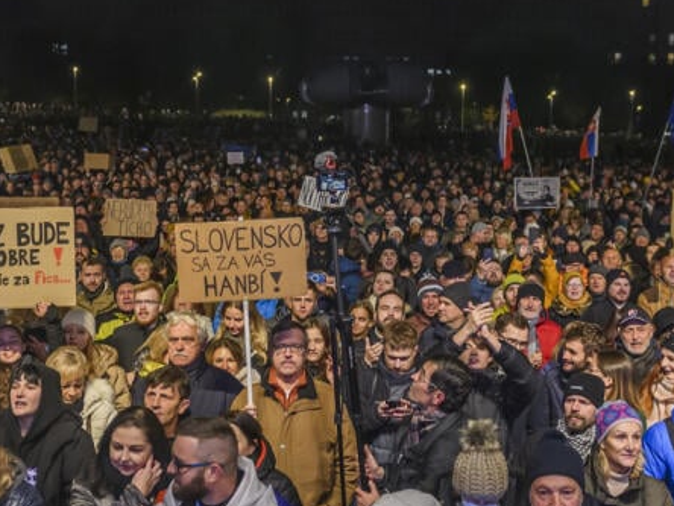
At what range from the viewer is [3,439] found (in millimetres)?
4551

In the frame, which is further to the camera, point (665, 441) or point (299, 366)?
point (299, 366)

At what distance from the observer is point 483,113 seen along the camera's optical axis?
6077 centimetres

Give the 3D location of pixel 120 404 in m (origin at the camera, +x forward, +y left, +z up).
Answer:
(5.66, 1.14, -0.81)

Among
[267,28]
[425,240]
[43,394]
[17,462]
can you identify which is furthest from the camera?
[267,28]

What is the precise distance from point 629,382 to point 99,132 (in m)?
34.0

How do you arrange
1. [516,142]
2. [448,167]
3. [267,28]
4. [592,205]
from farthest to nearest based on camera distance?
[267,28], [516,142], [448,167], [592,205]

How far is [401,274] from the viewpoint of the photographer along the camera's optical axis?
970cm

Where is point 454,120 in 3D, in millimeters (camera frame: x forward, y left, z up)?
(63274, -7062, 7899)

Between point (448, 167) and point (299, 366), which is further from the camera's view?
point (448, 167)

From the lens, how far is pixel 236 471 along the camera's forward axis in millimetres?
3464

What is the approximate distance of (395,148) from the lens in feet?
118

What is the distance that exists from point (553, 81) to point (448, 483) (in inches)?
2202

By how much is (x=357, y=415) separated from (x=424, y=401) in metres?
0.30

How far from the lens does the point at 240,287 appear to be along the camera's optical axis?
6.00 metres

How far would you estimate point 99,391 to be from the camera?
5418 mm

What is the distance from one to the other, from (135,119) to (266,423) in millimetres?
44075

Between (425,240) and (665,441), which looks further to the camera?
(425,240)

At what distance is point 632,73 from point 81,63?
3228cm

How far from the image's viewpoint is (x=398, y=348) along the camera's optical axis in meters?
5.17

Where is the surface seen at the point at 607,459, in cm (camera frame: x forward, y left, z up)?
(389, -101, -77)

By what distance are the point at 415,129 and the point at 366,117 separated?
10575 millimetres

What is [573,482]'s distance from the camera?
128 inches
